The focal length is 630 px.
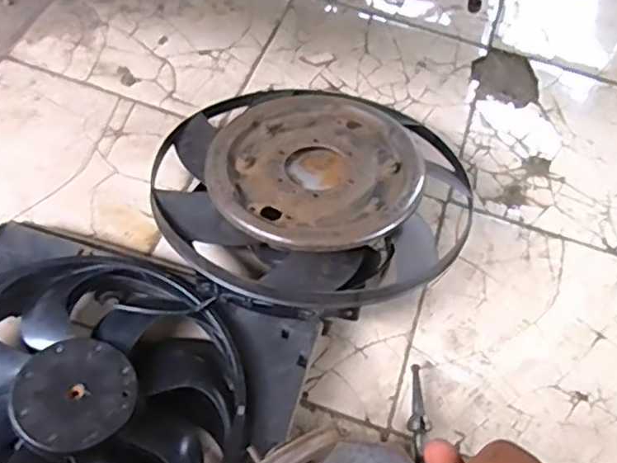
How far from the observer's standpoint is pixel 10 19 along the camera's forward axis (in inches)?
43.71

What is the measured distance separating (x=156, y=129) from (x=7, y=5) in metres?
0.368

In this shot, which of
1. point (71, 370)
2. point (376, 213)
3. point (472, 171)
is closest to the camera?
point (71, 370)

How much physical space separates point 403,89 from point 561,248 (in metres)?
0.393

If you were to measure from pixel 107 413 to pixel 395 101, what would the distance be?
718mm

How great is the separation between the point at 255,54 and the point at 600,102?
629 mm

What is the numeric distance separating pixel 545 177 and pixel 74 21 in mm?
861

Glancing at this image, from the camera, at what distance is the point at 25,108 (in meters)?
1.032

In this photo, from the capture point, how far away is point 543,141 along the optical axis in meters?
1.095

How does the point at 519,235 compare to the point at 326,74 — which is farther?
the point at 326,74

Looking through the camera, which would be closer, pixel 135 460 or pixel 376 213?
pixel 135 460

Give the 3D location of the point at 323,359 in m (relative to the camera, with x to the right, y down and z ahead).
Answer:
(0.021, 0.177, 0.863)

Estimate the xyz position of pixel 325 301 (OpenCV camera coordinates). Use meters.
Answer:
(0.021, 0.087, 0.775)

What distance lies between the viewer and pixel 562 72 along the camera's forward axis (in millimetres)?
1156

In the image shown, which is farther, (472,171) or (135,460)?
(472,171)

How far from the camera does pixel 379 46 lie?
118.1 cm

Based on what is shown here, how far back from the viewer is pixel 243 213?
2.658 feet

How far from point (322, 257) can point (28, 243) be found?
1.262 feet

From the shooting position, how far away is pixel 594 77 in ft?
3.803

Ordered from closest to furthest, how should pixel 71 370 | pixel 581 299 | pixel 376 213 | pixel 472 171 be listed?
pixel 71 370 → pixel 376 213 → pixel 581 299 → pixel 472 171

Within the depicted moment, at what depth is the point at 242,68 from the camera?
1.121 meters

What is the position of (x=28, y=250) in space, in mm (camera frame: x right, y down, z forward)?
(-362, 25, 816)

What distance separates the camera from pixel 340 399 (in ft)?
2.753
